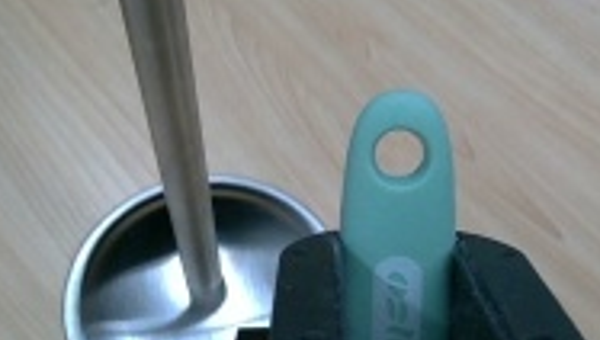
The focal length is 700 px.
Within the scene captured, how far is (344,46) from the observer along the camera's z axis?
47.4 centimetres

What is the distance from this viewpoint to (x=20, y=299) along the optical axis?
0.36 m

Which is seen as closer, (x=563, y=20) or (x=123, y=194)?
(x=123, y=194)

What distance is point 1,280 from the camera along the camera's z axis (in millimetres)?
369

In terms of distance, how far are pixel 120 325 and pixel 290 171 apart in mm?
132

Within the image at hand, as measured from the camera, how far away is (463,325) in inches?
3.64

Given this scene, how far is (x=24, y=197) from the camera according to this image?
40.2cm

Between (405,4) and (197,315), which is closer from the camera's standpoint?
(197,315)

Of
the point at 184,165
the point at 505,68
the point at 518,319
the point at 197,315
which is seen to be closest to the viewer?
the point at 518,319

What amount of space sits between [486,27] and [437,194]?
1.373 ft

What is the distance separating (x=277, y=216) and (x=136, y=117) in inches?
4.49

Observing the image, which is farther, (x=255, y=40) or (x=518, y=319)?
(x=255, y=40)

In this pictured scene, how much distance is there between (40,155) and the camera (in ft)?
1.38

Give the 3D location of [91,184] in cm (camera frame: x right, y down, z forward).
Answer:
(-11.9, 0.9, 40.7)

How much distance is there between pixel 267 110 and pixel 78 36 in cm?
13.9

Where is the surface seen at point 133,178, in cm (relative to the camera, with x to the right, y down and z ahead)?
(-9.6, 0.6, 41.0)

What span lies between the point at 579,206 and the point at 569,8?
0.17 m

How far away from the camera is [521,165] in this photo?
1.376 feet

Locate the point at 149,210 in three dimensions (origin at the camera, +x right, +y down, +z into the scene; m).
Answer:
(-0.084, 0.023, 0.394)

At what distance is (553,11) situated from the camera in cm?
49.9

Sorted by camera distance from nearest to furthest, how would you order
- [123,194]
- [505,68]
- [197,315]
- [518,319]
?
[518,319]
[197,315]
[123,194]
[505,68]

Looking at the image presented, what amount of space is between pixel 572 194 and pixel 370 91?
14.0 centimetres

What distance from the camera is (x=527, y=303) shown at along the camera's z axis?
82 millimetres
